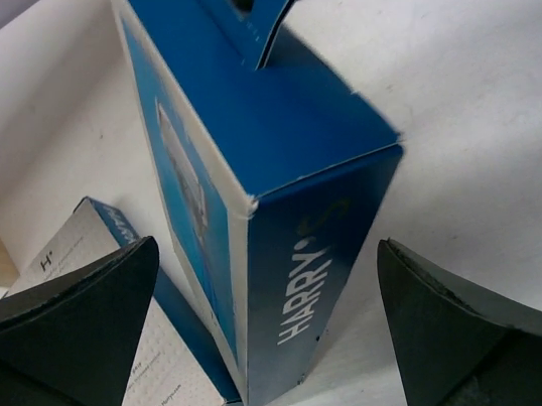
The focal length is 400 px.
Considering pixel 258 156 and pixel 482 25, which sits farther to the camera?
pixel 482 25

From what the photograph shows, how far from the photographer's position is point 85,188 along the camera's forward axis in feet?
1.179

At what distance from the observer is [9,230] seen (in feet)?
1.270

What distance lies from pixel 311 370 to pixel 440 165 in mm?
139

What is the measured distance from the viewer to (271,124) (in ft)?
0.237

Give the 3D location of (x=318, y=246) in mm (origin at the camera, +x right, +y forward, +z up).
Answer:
(11, 87, -9)

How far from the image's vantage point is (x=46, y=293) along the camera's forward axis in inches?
3.60

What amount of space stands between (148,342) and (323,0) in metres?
0.279

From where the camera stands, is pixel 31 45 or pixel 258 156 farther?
pixel 31 45

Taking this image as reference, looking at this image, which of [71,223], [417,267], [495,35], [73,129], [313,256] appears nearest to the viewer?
[313,256]

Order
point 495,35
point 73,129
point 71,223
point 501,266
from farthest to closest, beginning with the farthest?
point 73,129
point 71,223
point 495,35
point 501,266

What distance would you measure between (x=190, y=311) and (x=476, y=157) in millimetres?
199

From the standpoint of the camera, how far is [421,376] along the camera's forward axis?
0.102m

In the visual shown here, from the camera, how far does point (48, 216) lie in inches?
14.51

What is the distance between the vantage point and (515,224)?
201mm

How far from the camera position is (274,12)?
7.9 cm

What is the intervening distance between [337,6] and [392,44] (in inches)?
2.45

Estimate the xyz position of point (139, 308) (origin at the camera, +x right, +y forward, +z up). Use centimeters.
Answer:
(-4.3, 13.1, -3.5)

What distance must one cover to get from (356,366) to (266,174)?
180mm

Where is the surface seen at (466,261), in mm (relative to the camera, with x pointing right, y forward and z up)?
(104, 206, -31)

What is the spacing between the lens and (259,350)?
12.9 centimetres

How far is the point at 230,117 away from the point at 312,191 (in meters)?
0.020

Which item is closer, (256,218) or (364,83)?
(256,218)
